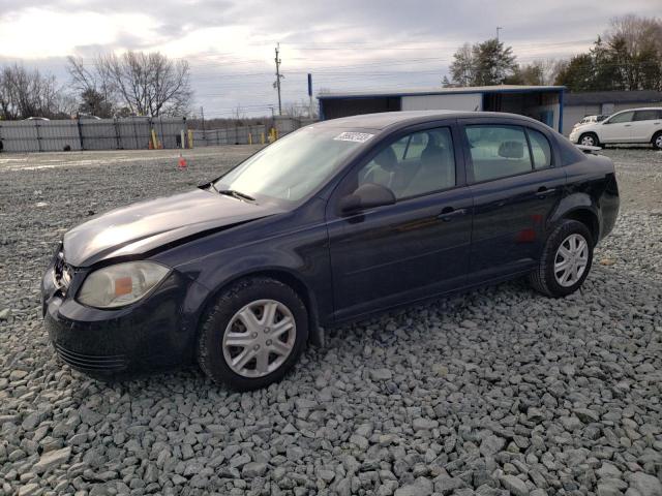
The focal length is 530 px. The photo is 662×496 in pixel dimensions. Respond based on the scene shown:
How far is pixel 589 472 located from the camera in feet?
8.08

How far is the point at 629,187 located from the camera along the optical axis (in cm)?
1161

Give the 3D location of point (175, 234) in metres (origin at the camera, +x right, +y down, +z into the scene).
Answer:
(-0.91, -0.08, 3.12)

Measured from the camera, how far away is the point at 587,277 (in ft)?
16.5

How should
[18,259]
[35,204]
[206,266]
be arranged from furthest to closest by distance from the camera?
[35,204] > [18,259] > [206,266]

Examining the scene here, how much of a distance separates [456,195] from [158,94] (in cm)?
7604

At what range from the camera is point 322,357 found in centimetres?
366

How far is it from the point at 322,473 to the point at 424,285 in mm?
1657

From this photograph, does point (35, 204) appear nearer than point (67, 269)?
No

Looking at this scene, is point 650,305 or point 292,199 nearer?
point 292,199

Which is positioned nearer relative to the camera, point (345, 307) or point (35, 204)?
point (345, 307)

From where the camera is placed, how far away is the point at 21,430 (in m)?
2.89

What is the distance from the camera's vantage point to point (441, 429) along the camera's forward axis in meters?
2.82

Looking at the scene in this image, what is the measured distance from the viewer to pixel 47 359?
3.67 metres

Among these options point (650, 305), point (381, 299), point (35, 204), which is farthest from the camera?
point (35, 204)

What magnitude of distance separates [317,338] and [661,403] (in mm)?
2035

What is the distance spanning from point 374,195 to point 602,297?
2544mm

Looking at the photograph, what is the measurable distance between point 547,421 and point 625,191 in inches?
385

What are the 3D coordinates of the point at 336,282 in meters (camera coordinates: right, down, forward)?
(0.04, 0.22, 3.40)

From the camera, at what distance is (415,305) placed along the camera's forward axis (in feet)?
12.5

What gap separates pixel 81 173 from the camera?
17141mm

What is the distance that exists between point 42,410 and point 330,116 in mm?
27383

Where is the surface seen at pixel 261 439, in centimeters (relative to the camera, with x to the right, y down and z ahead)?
(-37, 101, 279)
